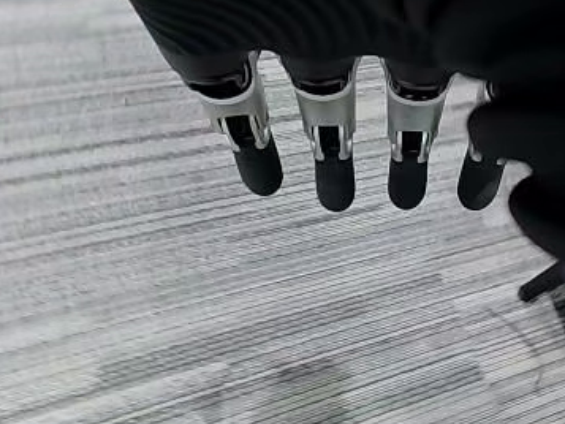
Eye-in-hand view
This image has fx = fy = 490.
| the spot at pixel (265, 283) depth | 0.598 m |
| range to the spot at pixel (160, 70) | 0.741 m |
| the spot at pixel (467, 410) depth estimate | 0.531 m |
